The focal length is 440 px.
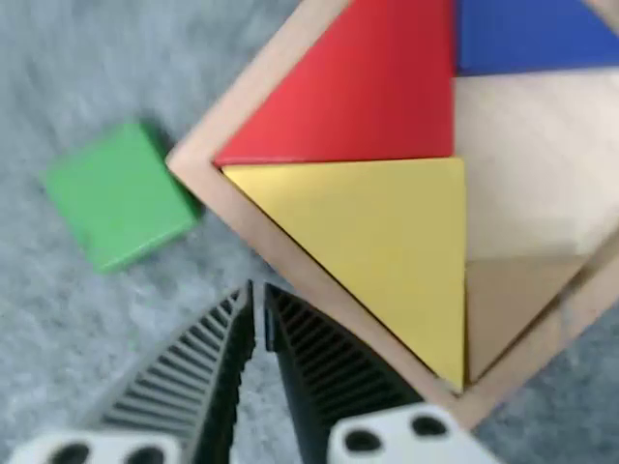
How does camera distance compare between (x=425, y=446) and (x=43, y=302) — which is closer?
(x=425, y=446)

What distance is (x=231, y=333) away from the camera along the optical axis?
0.103m

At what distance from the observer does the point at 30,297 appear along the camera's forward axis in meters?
0.147

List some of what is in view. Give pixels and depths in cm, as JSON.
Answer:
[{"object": "green square", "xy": [117, 193], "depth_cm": 13.1}]

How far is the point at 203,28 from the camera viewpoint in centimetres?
13.5

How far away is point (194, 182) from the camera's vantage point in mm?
131

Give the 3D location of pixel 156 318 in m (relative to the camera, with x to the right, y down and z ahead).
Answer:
(-0.050, 0.028, 0.144)

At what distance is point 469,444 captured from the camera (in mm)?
70

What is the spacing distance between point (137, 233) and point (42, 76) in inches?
2.43

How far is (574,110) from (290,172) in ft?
0.276

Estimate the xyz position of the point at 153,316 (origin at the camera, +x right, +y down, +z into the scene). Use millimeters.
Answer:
(-51, 27, 144)

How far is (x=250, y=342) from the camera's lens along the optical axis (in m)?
0.118

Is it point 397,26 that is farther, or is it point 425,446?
point 397,26

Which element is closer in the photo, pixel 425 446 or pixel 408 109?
pixel 425 446

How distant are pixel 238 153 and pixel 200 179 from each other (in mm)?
14

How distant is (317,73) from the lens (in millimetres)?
124

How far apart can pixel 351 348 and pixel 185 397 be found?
0.037 metres

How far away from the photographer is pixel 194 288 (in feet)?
0.467
